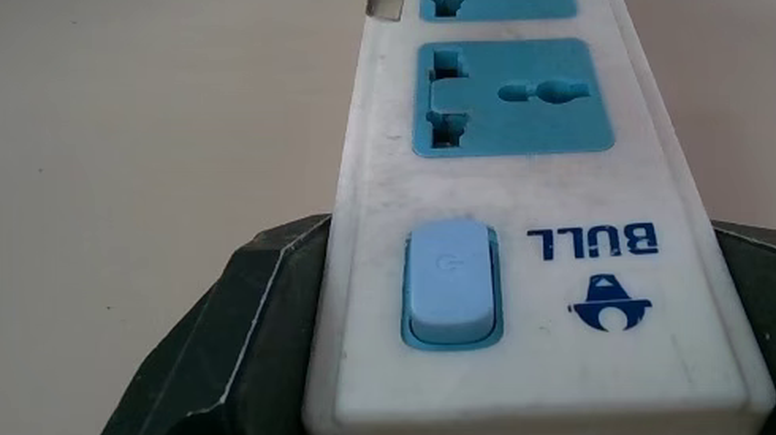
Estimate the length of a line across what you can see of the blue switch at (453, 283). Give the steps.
Actual span ≈ 1.1 cm
Opposite edges: (406, 283), (496, 283)
Span in the image = 496 - 406 = 90 px
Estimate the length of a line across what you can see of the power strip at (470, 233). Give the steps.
Actual span ≈ 5.5 cm
Opposite edges: (324, 290), (682, 153)
Span in the image = sqrt((682 - 324)^2 + (290 - 153)^2) = 383 px
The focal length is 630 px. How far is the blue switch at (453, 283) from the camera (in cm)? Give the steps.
Distance from the camera = focal length * actual span / span in the image = 630 * 1.1 / 90 = 7.7 cm
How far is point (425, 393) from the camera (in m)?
0.069
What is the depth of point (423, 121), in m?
0.102
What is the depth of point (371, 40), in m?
0.120
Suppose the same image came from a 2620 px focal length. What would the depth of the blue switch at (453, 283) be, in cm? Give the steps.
Distance from the camera = focal length * actual span / span in the image = 2620 * 1.1 / 90 = 32.0 cm
